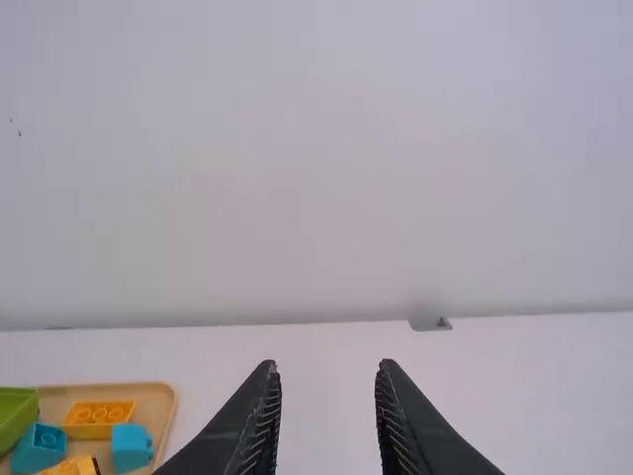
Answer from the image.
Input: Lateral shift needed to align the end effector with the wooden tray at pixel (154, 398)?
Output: left 7.9 inches
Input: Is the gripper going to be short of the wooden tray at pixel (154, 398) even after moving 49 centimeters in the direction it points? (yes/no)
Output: no
